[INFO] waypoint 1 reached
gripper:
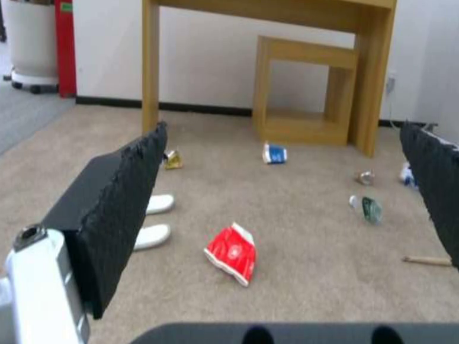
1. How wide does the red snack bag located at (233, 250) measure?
13.9 centimeters
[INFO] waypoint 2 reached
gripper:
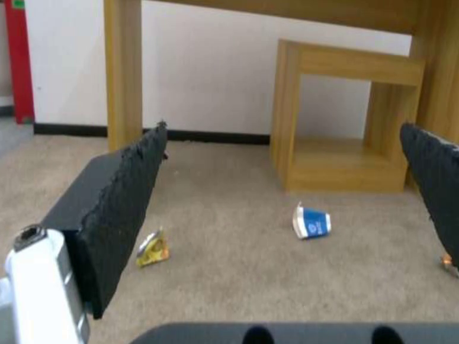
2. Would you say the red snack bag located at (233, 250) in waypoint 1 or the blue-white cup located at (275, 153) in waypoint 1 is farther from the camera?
the blue-white cup
